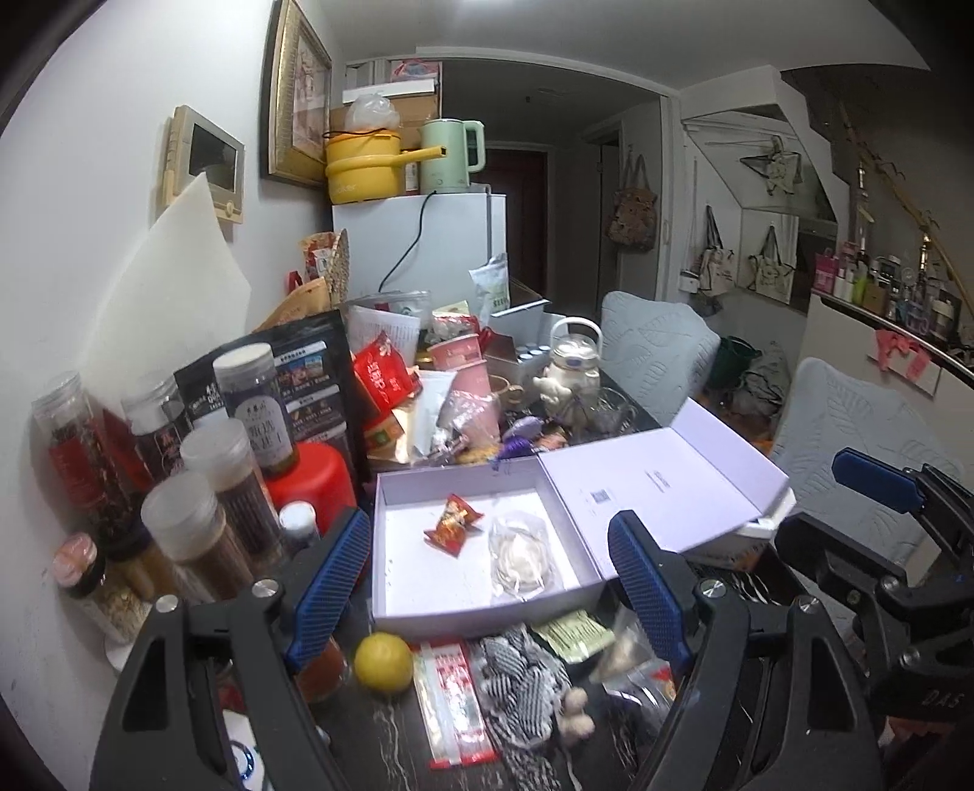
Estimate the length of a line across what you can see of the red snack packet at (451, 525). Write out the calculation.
Real size ≈ 6.6 cm
Edge pixels: (438, 548), (466, 503)
Size in the image = √((466 - 438)² + (548 - 503)²) = 53 px
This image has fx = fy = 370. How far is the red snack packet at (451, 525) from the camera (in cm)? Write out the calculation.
Distance = focal length · real size / size in the image = 370 · 6.6 / 53 = 46.1 cm
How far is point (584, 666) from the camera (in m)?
0.263
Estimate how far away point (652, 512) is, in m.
0.387
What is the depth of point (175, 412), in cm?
23.1
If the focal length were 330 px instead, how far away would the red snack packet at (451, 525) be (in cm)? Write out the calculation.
Distance = focal length · real size / size in the image = 330 · 6.6 / 53 = 41.1 cm
